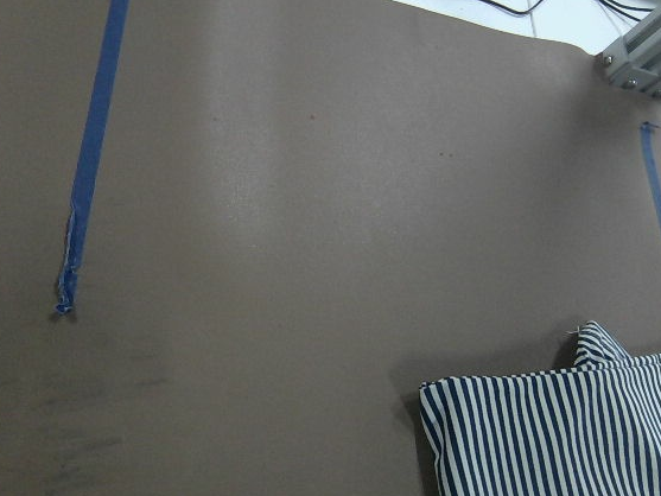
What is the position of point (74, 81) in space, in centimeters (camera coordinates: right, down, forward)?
(-14.0, -9.1, 29.9)

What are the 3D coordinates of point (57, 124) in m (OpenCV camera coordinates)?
(-0.143, -0.065, 0.288)

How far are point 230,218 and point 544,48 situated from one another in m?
0.301

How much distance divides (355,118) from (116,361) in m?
0.204

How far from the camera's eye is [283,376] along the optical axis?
0.279 metres

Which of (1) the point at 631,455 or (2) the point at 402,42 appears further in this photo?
(2) the point at 402,42

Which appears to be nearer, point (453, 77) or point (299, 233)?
point (299, 233)

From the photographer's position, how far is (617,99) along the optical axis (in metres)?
0.449

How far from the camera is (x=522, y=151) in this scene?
0.393 m

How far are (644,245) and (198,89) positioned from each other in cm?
32.6

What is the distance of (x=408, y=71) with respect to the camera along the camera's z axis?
0.385 metres

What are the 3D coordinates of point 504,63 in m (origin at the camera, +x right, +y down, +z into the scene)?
(0.133, -0.140, 0.421)

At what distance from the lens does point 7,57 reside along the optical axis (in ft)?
0.957

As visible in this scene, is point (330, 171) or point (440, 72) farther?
point (440, 72)

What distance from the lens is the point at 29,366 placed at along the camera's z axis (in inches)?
9.57

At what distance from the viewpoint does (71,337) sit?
0.253 meters

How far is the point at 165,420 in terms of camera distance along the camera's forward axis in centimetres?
25.4

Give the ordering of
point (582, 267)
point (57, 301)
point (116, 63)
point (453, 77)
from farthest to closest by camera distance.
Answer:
point (453, 77) > point (582, 267) > point (116, 63) > point (57, 301)

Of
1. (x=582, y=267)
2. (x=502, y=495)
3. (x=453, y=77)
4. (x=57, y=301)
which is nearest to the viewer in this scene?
(x=57, y=301)

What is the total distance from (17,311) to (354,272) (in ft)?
0.557

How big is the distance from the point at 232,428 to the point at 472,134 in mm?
251

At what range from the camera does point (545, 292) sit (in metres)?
0.356

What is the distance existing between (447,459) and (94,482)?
171 millimetres
